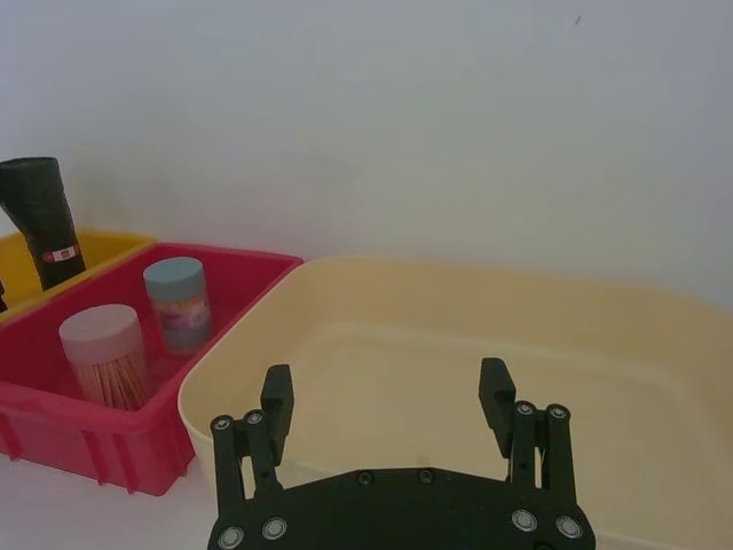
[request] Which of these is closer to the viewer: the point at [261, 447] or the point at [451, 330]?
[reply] The point at [261, 447]
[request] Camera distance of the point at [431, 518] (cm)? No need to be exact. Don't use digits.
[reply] Ten centimetres
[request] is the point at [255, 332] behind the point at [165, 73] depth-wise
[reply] No
